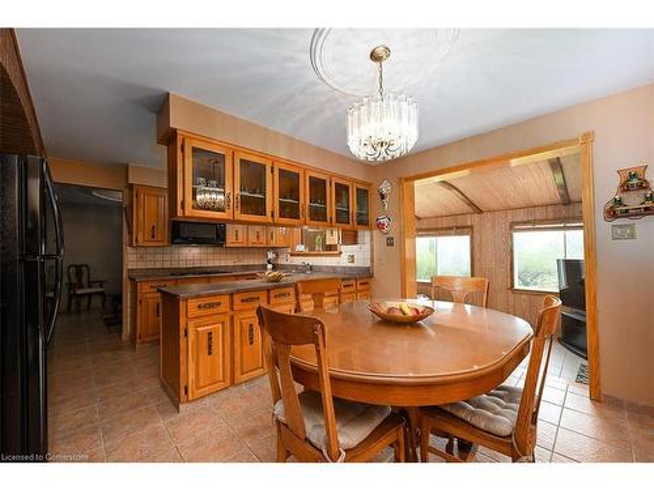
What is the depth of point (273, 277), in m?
2.83
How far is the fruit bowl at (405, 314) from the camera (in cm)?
154.6
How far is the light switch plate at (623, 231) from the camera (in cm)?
211.1
